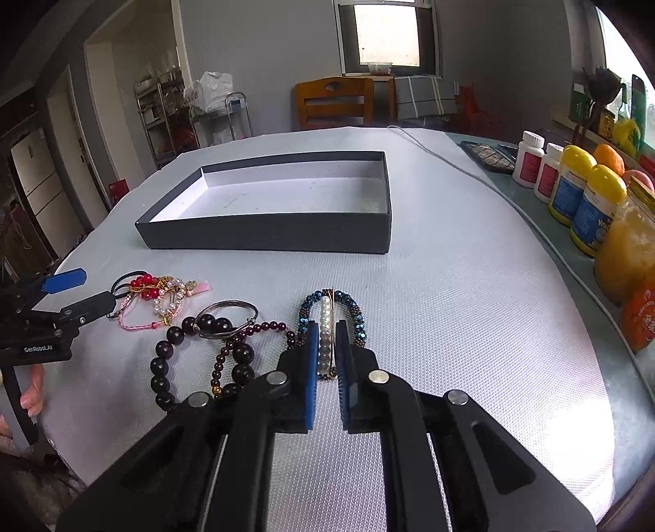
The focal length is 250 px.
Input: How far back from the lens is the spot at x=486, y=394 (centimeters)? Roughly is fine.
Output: 12 cm
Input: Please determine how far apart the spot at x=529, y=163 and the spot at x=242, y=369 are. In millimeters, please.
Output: 464 mm
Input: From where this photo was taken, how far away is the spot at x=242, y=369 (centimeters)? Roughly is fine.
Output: 14 cm
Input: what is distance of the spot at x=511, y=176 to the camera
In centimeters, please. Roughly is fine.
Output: 34 cm
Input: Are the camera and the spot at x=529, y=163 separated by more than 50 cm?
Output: no
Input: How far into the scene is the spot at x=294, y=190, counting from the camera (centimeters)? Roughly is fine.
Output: 32 cm
